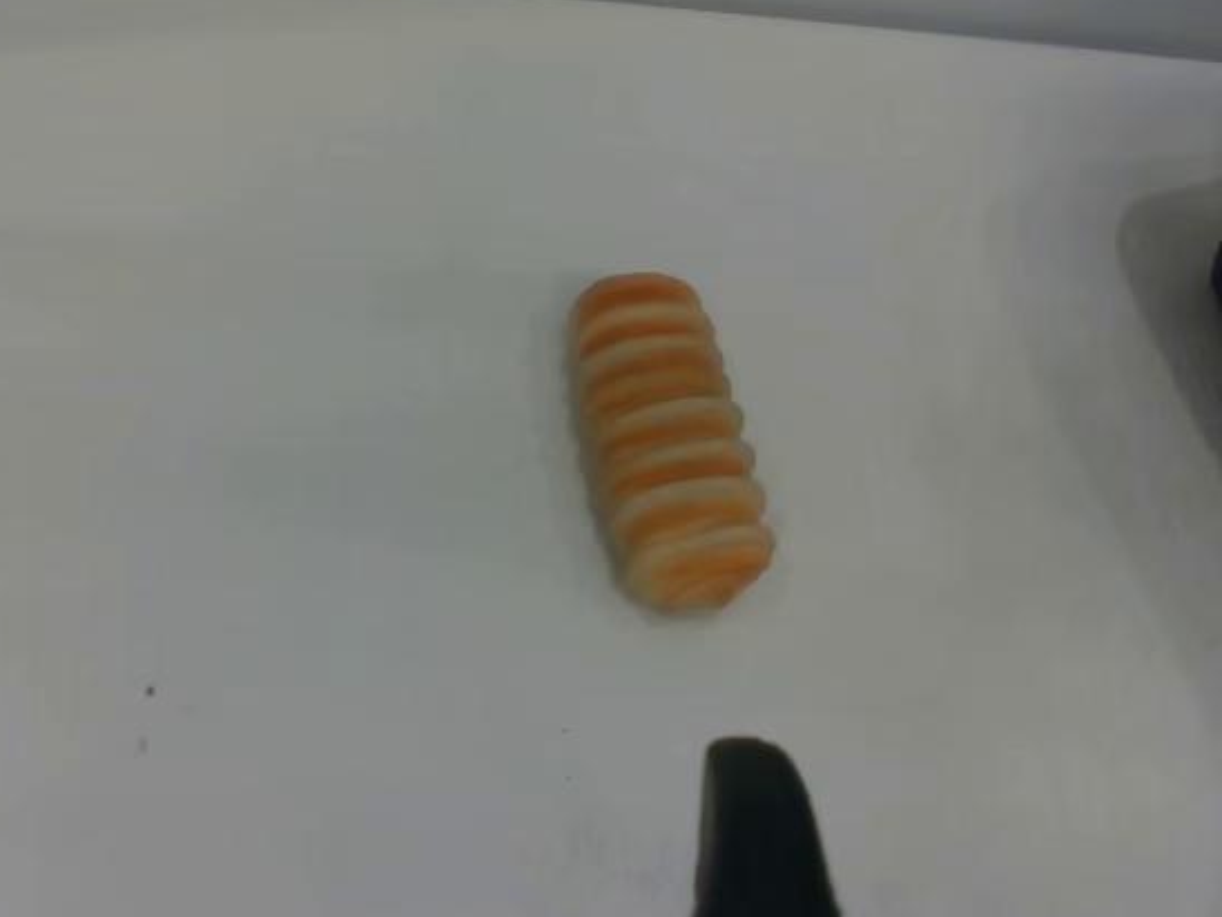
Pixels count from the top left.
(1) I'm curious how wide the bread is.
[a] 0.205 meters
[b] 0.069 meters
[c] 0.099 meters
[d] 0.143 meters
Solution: [b] 0.069 meters
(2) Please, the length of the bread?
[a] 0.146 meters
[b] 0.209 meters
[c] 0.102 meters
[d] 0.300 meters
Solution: [a] 0.146 meters
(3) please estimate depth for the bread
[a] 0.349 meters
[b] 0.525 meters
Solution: [b] 0.525 meters
